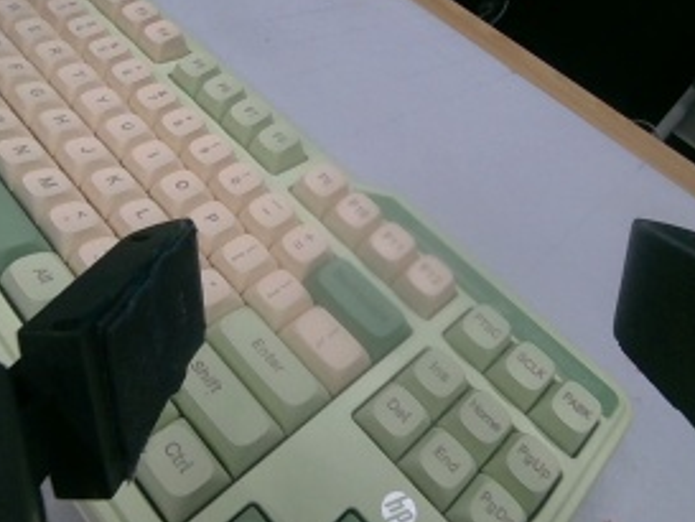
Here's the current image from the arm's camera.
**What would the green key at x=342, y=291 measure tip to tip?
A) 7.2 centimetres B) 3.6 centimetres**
B

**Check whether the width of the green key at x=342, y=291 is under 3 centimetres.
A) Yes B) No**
A

